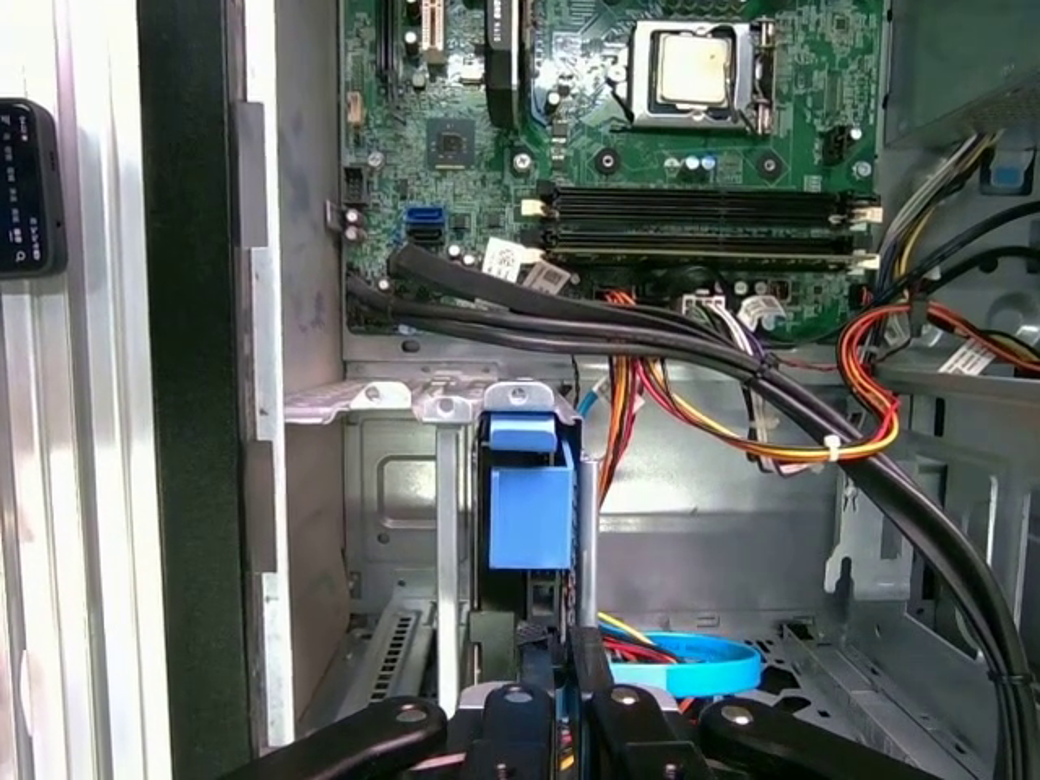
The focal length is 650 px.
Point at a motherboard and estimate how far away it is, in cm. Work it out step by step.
Position in the image: (667, 150)
Edges: (343, 169), (871, 169)
Size in the image = 871 - 343 = 528 px
Actual size ≈ 24.0 cm
Depth = focal length · actual size / size in the image = 650 · 24.0 / 528 = 29.5 cm
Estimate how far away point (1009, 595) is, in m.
0.21
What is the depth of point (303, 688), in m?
0.23
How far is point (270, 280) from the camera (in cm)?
14.6
